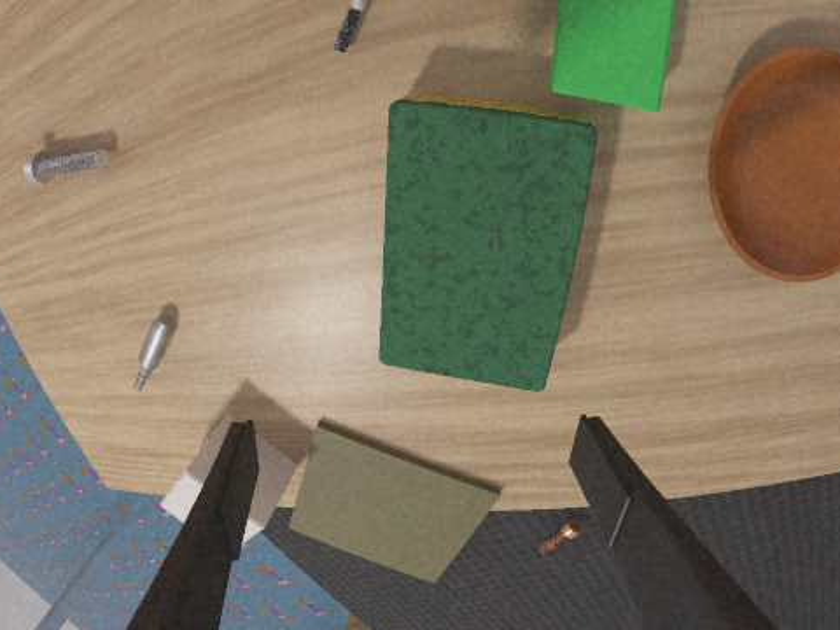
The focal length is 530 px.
> How far is the fingertip position from the spot at (x=336, y=112)?
A: 14.0 cm
B: 46.7 cm
C: 20.9 cm
D: 31.2 cm
A
> Operator question: is the cube at (x=266, y=487) on the right of the gripper?
A: Yes
B: No
B
> Is the sponge at (x=480, y=235) right of the gripper or left of it?
A: left
B: right
B
> If I want the fingers aimed exactly at the bolt at (x=46, y=165), how do I shift them without going forward?
A: right: 18.5 cm / up: 5.9 cm
B: left: 18.5 cm / up: 5.9 cm
C: right: 18.5 cm / down: 5.9 cm
D: left: 18.5 cm / down: 5.9 cm
B
> Lining up with the spot at (x=326, y=564) — what's the left/right and up/down move for the gripper?
A: left: 4.2 cm / down: 24.1 cm
B: left: 4.2 cm / up: 24.1 cm
C: right: 4.2 cm / up: 24.1 cm
D: right: 4.2 cm / down: 24.1 cm
A
> how should u move the fingers to reach the bowl at (x=804, y=165) (side, height, depth)
A: right: 15.9 cm / down: 7.6 cm / forward: 5.5 cm
B: left: 15.9 cm / down: 7.6 cm / forward: 5.5 cm
C: left: 15.9 cm / up: 7.6 cm / forward: 5.5 cm
D: right: 15.9 cm / up: 7.6 cm / forward: 5.5 cm
D
> Is 23 cm more than the distance from the fingertips to the bolt at (x=349, y=25)?
A: Yes
B: No
A
> The spot at (x=200, y=483) closer than 30 cm to the fingertips?
A: Yes
B: No
A
